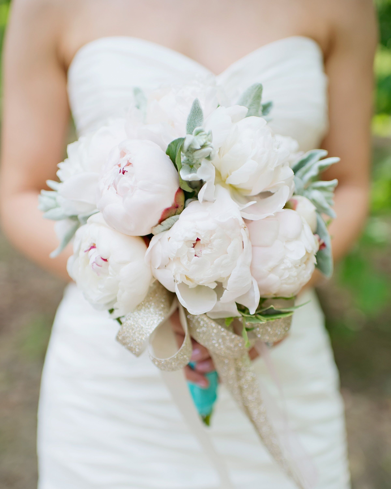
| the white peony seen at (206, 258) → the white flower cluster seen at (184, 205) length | 6.2cm |
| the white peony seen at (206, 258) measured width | 9.9cm |
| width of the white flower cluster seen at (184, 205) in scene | 23.7cm |
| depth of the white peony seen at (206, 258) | 55.7cm |
